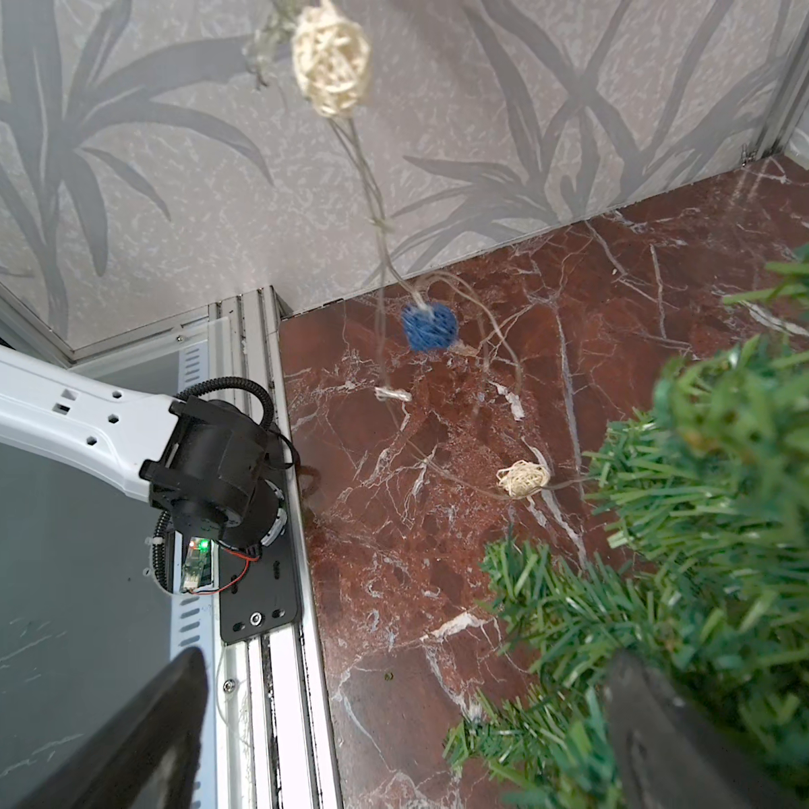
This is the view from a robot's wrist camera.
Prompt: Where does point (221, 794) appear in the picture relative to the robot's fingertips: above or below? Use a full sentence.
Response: Point (221, 794) appears below the robot's fingertips in the picture.

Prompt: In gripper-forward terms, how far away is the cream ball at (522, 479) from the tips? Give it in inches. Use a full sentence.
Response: The remaining forward travel before the fingers are even with the cream ball at (522, 479) is 11 in.

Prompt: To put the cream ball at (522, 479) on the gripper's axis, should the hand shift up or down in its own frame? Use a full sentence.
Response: In the end effector's frame, pointing straight at the cream ball at (522, 479) requires the gripper to move down.

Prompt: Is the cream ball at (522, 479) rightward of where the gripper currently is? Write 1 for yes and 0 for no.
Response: 1

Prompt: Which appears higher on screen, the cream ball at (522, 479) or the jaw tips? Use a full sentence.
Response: The cream ball at (522, 479) is higher in the photo.

